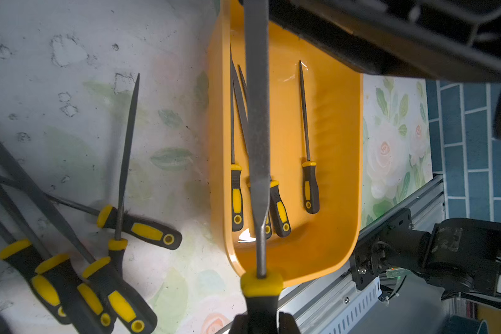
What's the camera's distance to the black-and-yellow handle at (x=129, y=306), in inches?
5.7 inches
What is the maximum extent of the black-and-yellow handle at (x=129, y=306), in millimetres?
60 millimetres
